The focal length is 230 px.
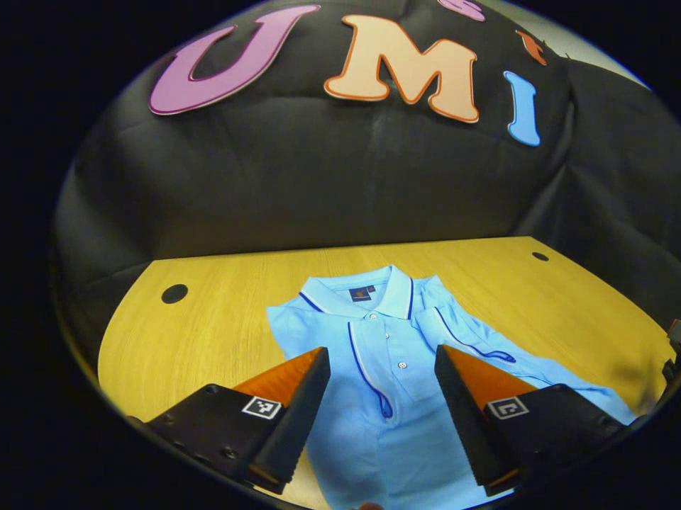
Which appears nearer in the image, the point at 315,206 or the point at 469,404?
the point at 469,404

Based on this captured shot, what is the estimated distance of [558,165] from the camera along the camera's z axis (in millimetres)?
447

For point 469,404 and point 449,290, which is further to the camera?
point 449,290

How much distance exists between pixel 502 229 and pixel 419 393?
1.983 ft

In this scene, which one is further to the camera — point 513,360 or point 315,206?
point 315,206

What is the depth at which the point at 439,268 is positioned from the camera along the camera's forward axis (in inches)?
16.05

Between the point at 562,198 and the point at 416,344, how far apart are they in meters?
0.803

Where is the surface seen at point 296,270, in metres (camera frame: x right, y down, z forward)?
(-0.079, 0.030, 0.394)

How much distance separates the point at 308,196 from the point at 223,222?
0.170 meters

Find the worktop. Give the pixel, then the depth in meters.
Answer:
(229, 319), 0.267 meters

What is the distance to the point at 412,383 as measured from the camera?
0.586 ft

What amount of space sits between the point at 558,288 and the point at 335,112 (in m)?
0.582

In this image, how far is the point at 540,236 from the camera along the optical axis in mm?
564

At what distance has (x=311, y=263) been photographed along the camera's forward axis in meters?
0.420

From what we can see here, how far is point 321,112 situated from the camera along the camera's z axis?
31.5 cm

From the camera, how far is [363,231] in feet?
1.522

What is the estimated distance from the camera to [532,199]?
1.655 ft

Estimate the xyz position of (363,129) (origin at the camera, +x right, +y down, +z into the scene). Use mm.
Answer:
(29, -253, 344)

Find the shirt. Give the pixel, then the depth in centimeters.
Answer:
(386, 353), 22.0 centimeters
